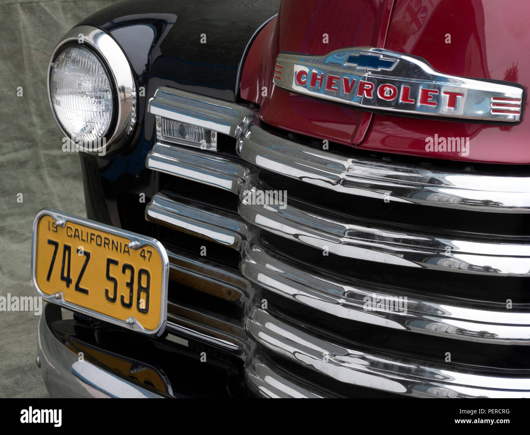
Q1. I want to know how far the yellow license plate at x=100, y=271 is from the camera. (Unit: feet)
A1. 5.8

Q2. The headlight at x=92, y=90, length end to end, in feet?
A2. 0.8

